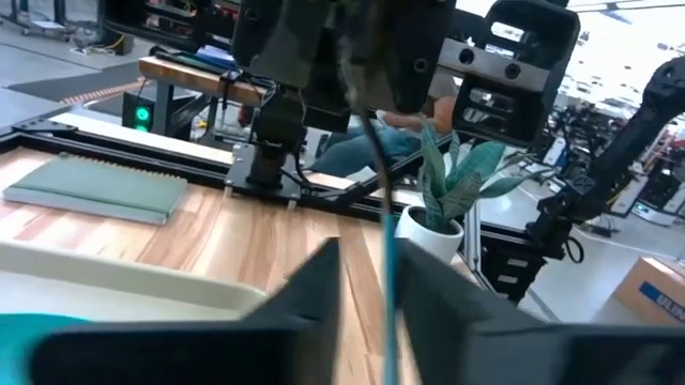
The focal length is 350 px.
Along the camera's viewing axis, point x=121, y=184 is 48.3 cm out.
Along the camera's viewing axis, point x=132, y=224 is 43.0 cm out.
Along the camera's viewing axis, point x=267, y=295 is 35.6 cm out.
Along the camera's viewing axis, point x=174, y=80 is 142.8 cm out.
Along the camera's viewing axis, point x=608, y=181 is 62.6 cm out.
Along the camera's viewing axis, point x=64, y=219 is 40.2 cm out.
